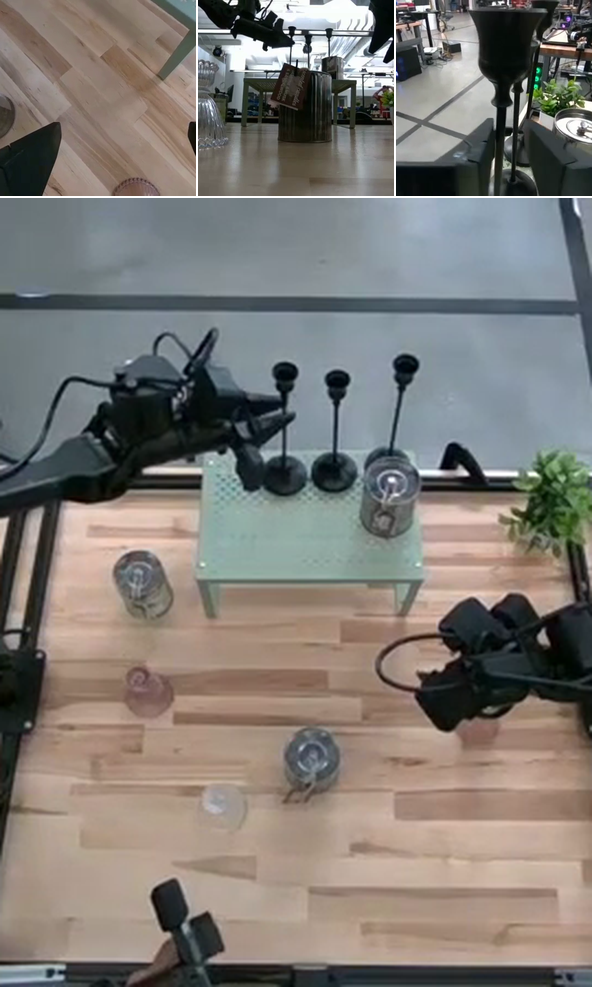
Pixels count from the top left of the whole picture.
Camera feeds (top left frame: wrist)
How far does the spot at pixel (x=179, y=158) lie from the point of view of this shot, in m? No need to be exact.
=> 0.25
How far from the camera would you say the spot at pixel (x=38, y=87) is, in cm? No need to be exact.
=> 30
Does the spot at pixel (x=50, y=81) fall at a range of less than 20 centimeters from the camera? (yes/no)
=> No
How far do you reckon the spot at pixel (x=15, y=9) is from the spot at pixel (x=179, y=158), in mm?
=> 388
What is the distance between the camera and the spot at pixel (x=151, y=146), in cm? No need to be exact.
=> 26
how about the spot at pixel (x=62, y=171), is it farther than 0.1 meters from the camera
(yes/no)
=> Yes
